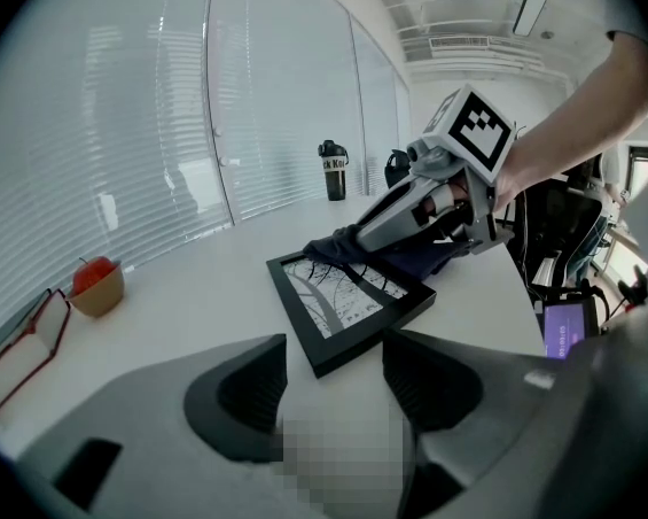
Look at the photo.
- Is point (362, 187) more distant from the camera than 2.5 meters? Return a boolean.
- False
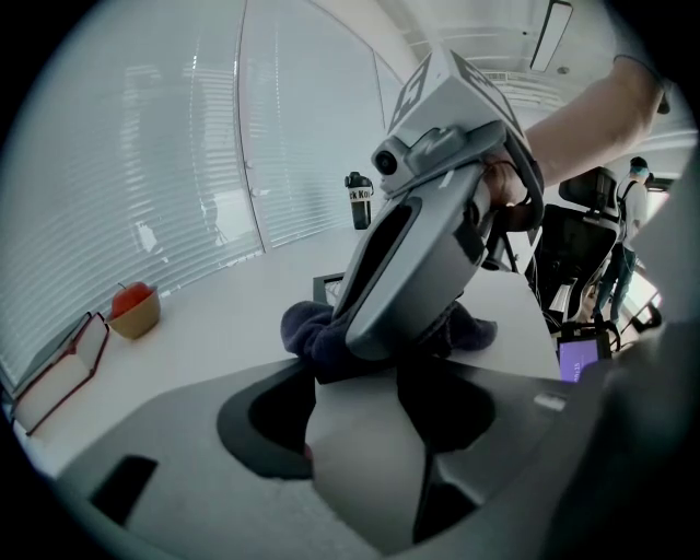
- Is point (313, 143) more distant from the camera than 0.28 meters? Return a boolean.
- True
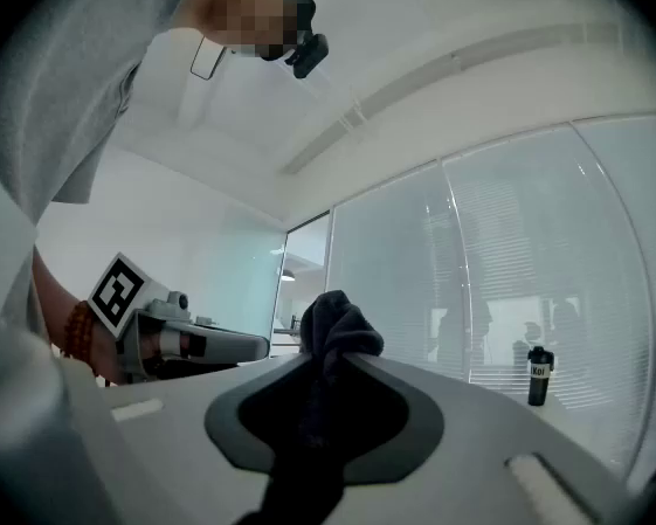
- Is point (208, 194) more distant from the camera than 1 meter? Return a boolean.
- True
